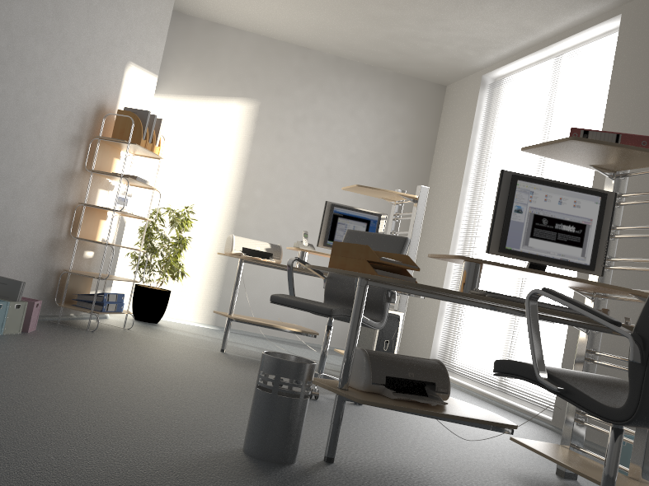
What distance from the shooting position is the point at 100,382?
340cm

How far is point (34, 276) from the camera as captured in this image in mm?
4987

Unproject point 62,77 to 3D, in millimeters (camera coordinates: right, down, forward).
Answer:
(-1782, -1129, 4855)

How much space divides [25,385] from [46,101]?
2.38m

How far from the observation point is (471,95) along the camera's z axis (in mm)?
7270

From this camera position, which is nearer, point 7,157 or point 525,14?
point 7,157

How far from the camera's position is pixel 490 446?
392 centimetres

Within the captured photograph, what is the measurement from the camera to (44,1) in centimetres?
451

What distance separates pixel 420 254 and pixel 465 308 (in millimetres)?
1155

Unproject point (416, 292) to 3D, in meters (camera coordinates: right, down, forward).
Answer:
(0.35, 0.19, 2.83)

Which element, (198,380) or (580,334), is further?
(198,380)

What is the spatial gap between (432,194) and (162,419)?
5213 mm

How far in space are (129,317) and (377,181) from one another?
2891mm

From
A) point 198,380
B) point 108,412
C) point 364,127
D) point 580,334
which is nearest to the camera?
point 108,412

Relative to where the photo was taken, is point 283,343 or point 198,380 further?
point 283,343

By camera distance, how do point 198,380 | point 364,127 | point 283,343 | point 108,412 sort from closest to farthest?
point 108,412 → point 198,380 → point 283,343 → point 364,127

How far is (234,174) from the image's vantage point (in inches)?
286

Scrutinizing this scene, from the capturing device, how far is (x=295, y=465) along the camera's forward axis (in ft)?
8.76

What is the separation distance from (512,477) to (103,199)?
3820 millimetres

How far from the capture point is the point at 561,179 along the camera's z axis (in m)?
5.67

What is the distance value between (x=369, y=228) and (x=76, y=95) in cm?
247

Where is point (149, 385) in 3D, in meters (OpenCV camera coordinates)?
(-0.87, 0.70, 3.60)

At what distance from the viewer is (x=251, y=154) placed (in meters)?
7.30
